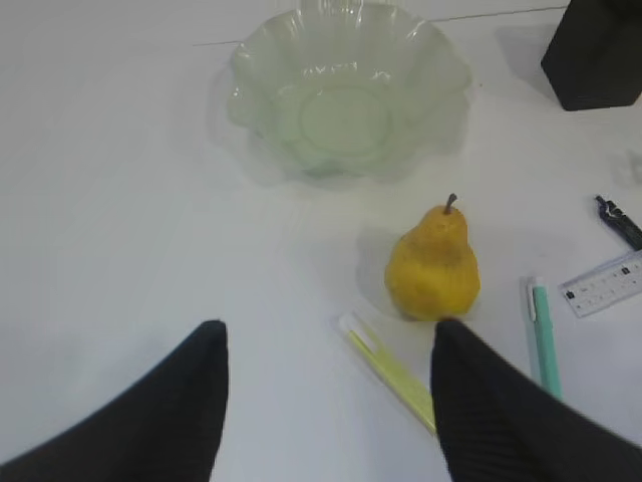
Please report the distance between the lens and the plate seen at x=441, y=70. Use millimetres. Number only.
Answer: 463
the depth at the pear seen at x=433, y=272? Use millimetres. Number only.
Answer: 335
How far is point x=200, y=309 away from the pear seen at x=433, y=272? Use millimetres. Number only.
Answer: 181
From this vantage point, how far off is point x=519, y=438? Use millimetres. Number only.
Answer: 72
Give the depth of point x=204, y=204 relative to the camera. Use millimetres. Number only.
Answer: 435
Report the depth value at point x=372, y=56. Use millimetres. Number only.
Answer: 507
Depth to point x=200, y=309, please. Use millimetres. Number only.
Answer: 385
Point x=94, y=370 is how far from the plate seen at x=441, y=70? Use millimetres. Number only.
Answer: 386
